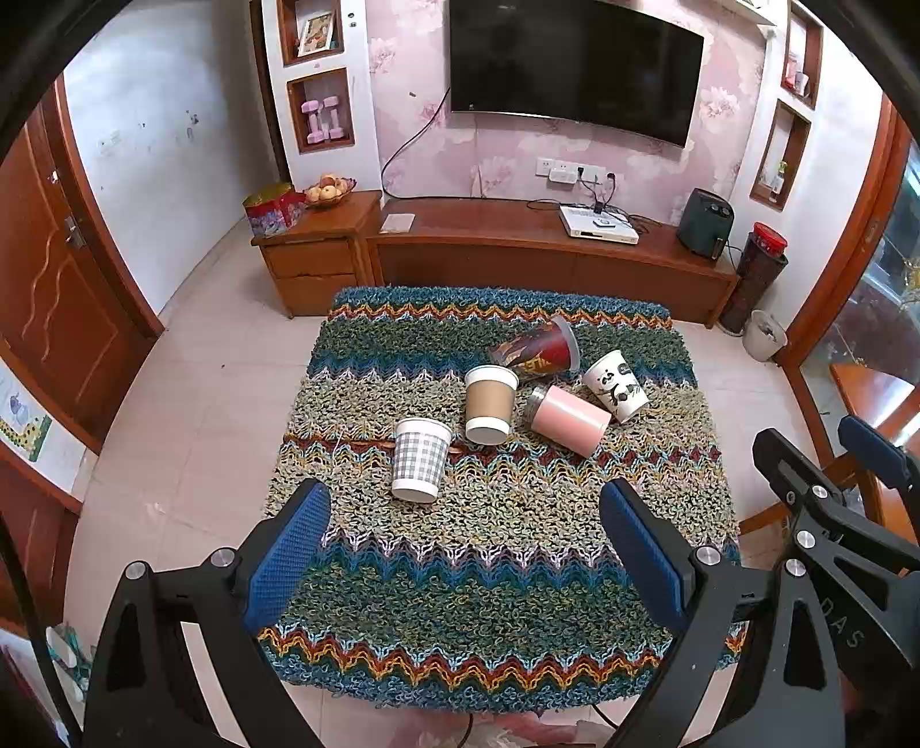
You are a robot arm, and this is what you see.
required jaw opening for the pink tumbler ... 6.3 centimeters
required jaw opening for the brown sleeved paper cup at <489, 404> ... 6.0 centimeters
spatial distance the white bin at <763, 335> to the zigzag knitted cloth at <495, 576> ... 186.0 centimeters
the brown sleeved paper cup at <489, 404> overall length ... 10.0 centimeters
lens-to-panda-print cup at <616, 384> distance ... 44.6 centimeters
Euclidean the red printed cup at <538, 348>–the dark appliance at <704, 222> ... 143.0 centimeters
